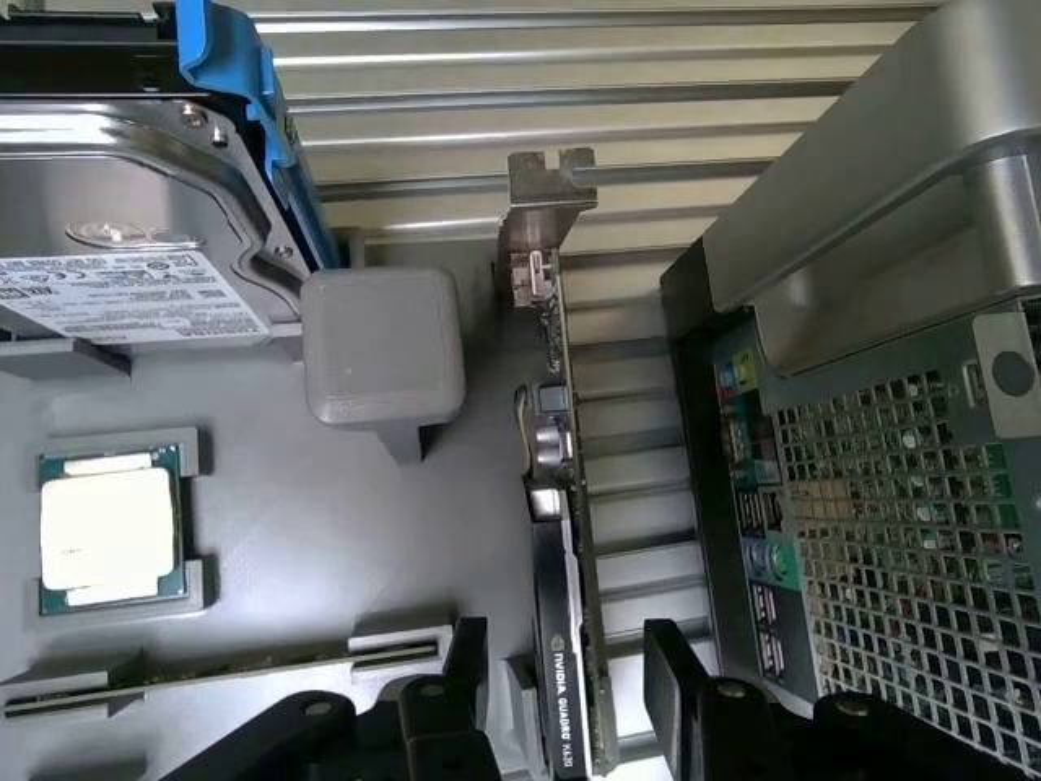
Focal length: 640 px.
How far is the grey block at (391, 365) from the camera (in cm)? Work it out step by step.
Physical span ≈ 2.8 cm
Edge pixels: (304, 365), (464, 365)
Span in the image = 464 - 304 = 160 px
Distance = focal length · physical span / span in the image = 640 · 2.8 / 160 = 11.2 cm
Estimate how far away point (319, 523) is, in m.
0.24
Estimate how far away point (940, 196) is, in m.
0.14
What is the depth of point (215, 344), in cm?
23.2
